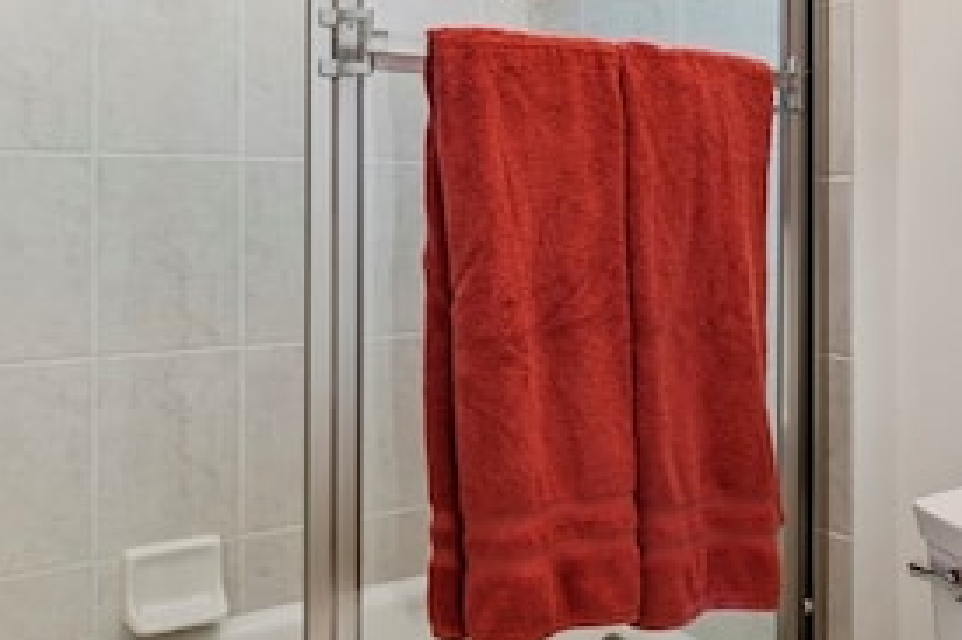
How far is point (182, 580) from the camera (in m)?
1.69
